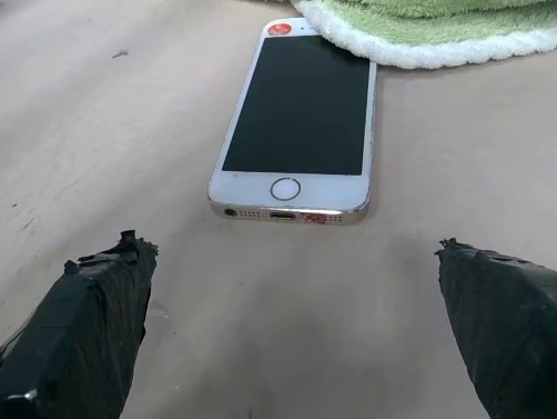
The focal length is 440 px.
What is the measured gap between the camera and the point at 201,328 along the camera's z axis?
4.90 inches

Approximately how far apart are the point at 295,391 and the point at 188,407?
0.092 feet

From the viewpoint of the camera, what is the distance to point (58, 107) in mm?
208

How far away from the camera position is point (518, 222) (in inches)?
5.27

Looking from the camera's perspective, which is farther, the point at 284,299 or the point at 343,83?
the point at 343,83

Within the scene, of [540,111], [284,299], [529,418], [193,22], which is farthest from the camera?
[193,22]

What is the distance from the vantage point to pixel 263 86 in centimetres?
18.6

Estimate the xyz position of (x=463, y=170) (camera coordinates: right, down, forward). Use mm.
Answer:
(61, -13, 149)

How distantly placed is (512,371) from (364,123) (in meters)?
0.11

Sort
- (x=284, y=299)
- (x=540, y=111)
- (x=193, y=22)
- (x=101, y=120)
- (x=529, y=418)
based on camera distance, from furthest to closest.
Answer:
(x=193, y=22) > (x=101, y=120) > (x=540, y=111) > (x=284, y=299) > (x=529, y=418)

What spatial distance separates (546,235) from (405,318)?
0.164 feet

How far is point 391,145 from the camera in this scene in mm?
162

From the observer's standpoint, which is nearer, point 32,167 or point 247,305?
point 247,305

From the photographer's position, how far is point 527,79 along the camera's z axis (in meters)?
0.17

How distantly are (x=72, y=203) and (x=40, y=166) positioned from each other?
0.03 m

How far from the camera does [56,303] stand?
0.07 meters

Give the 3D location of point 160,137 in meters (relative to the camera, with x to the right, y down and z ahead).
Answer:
(-0.050, -0.031, 0.184)

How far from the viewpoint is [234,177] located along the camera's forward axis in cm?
15.5

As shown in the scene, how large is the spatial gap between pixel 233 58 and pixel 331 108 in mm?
67

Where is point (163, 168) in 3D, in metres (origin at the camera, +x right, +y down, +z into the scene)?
(-0.045, -0.016, 0.171)

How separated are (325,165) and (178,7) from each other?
0.530 ft

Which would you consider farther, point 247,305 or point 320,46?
point 320,46

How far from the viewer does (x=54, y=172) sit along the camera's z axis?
178 mm
